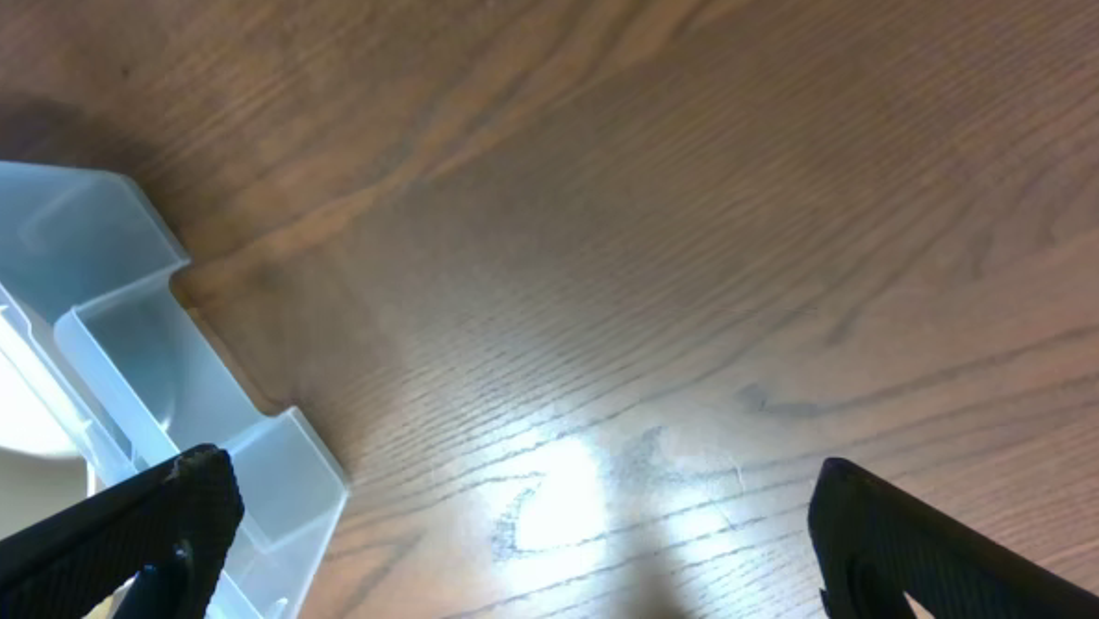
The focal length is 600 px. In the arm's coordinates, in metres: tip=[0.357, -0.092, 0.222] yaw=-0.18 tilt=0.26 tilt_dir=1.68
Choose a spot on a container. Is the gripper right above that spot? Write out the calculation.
Container: at (58, 256)
Where the gripper would land: (550, 269)
Error right in the picture ~ -0.223 m
Error up in the picture ~ 0.013 m
Picture right, in the arm's axes = (cos(yaw), sin(yaw)) = (cos(-0.18), sin(-0.18)) = (0.984, -0.179)
Picture up, in the arm's axes = (-sin(yaw), cos(yaw)) = (0.179, 0.984)
Move = error right * picture right + error up * picture up = -0.223 * (0.984, -0.179) + 0.013 * (0.179, 0.984) = (-0.217, 0.053) m
Goal = tip + move = (0.357, -0.092) + (-0.217, 0.053) = (0.140, -0.039) m
Distance to move = sqrt((-0.217)**2 + 0.053**2) = 0.223 m
Lined up (within 0.02 m)? 0.223 >= 0.02, so no
